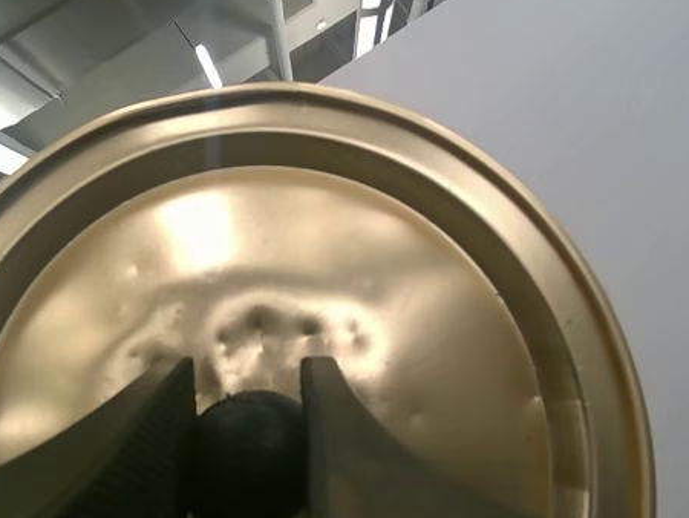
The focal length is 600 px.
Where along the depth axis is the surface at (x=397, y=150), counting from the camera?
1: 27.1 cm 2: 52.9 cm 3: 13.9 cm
3: 13.9 cm
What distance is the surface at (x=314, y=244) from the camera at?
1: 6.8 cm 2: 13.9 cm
2: 13.9 cm
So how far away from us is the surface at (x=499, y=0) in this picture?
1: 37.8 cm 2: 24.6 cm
1: 37.8 cm
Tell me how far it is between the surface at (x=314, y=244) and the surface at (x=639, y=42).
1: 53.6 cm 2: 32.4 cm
2: 32.4 cm
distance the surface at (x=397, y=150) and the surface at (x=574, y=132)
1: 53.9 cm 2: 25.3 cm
2: 25.3 cm
